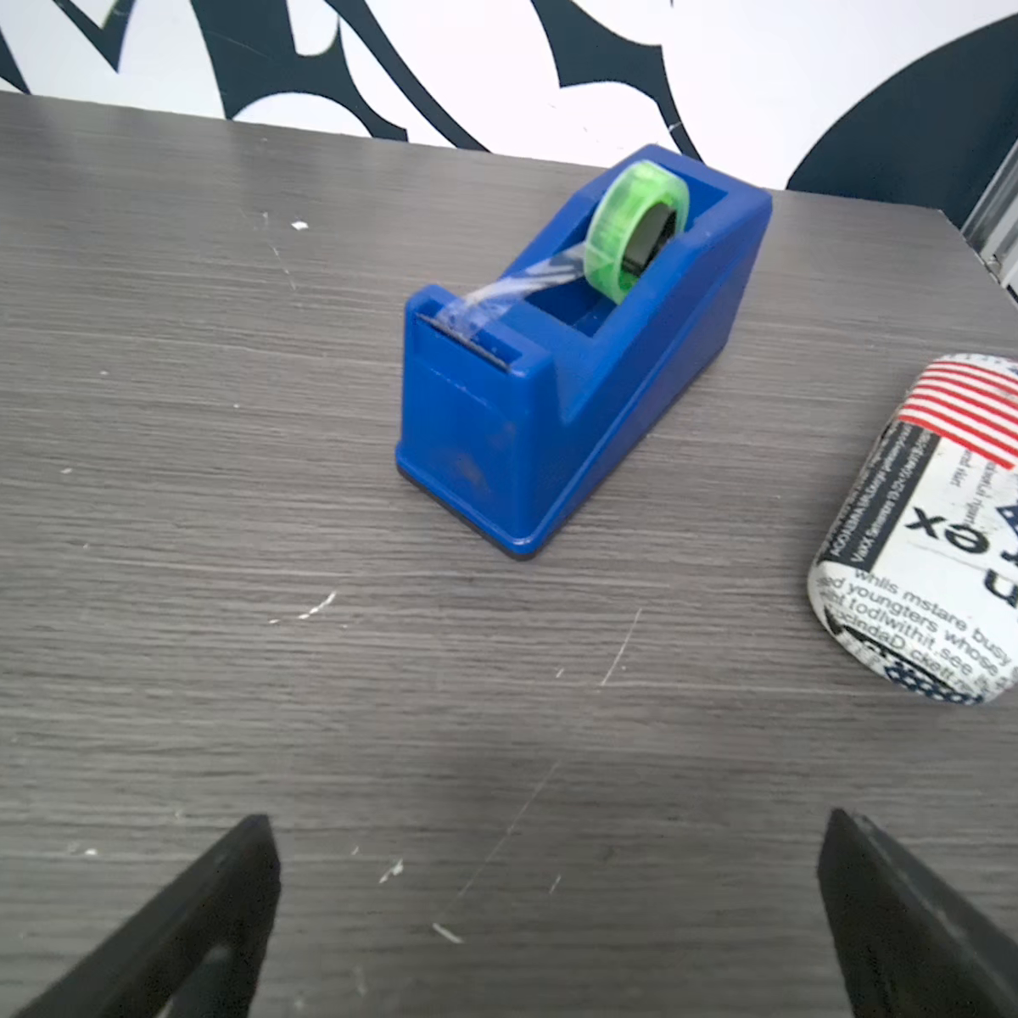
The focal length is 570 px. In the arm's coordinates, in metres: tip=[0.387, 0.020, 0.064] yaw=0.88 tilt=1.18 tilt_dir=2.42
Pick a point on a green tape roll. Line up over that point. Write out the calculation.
Green tape roll: pixel (640, 214)
Where the gripper would land: (554, 896)
Gap right in the image ≈ 0.020 m
Gap up in the image ≈ 0.169 m
Image right, in the arm's axes = (cos(yaw), sin(yaw)) = (cos(0.88), sin(0.88)) = (0.637, 0.771)
Image up, in the arm's axes = (-sin(yaw), cos(yaw)) = (-0.771, 0.637)
Move = gap right × image right + gap up × image up = 0.020 × (0.637, 0.771) + 0.169 × (-0.771, 0.637) = (-0.118, 0.123) m
New position = tip + move = (0.387, 0.020) + (-0.118, 0.123) = (0.269, 0.143) m
Length of the move = √((-0.118)² + 0.123²) = 0.170 m
Lined up already (within 0.02 m)? 0.170 ≥ 0.02, so no
